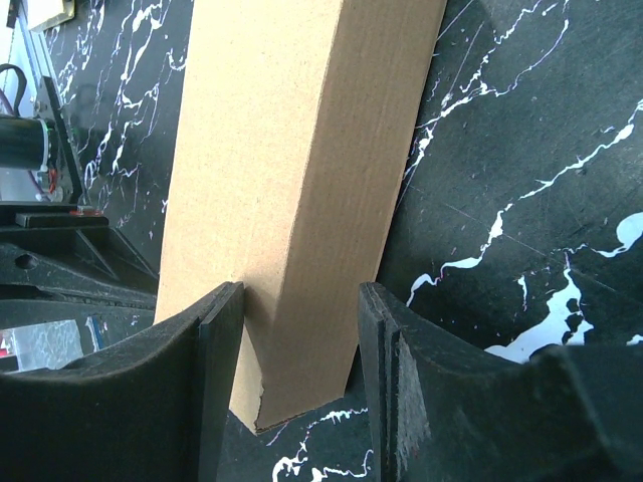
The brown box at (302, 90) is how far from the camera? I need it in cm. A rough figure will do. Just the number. 13
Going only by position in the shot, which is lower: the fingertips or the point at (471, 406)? The point at (471, 406)
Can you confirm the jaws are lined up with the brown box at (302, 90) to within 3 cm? No
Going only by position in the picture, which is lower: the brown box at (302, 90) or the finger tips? The finger tips
